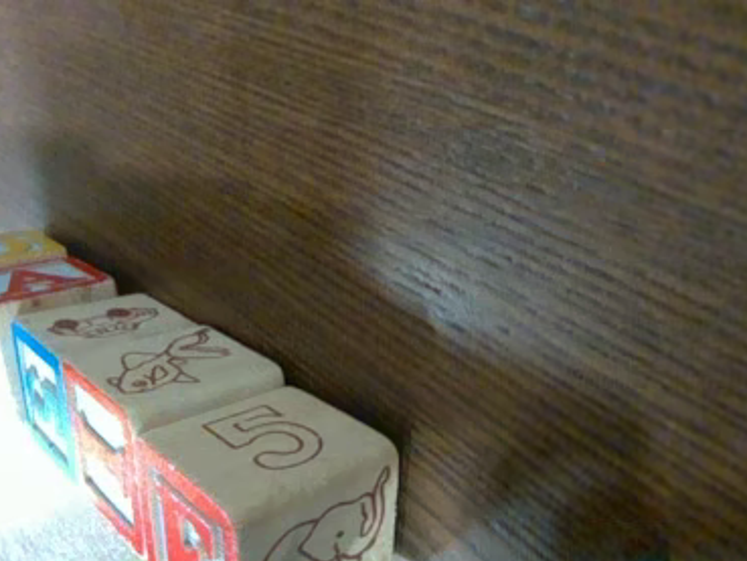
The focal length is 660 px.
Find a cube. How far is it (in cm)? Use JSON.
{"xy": [268, 474], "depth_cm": 9.8}
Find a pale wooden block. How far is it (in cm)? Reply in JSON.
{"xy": [61, 331], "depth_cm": 13.6}
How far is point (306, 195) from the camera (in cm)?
11.0
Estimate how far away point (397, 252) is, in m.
0.099
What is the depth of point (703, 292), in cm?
7.0
